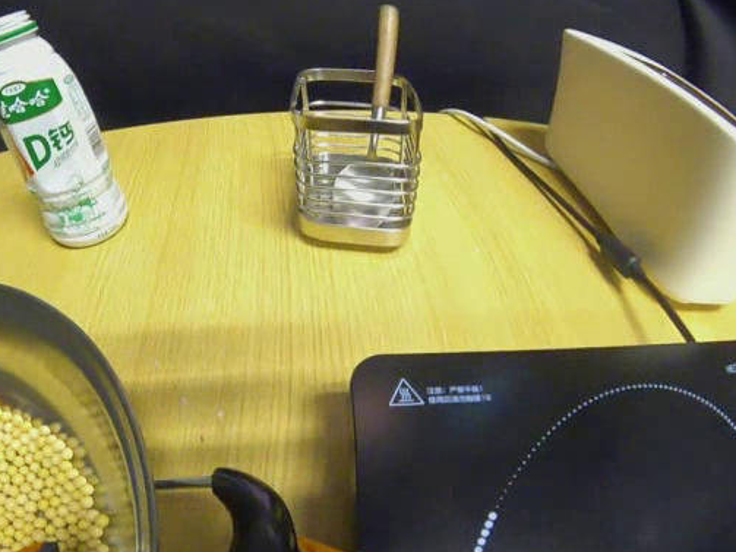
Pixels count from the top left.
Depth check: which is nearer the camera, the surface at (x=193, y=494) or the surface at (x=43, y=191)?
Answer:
The surface at (x=193, y=494), I think.
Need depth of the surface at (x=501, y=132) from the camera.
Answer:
18.3 in, roughly.
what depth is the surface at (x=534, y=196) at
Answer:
It's roughly 16.0 in from the lens.
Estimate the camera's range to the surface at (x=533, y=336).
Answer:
I'd say 11.1 in.
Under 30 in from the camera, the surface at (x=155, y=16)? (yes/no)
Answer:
yes
